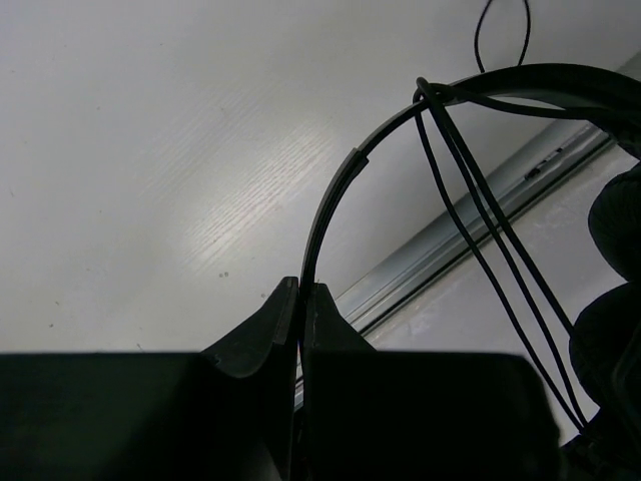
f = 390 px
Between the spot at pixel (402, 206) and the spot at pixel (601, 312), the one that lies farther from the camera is the spot at pixel (402, 206).
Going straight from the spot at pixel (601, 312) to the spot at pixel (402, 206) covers 17 cm.
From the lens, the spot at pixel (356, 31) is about 30 cm away.
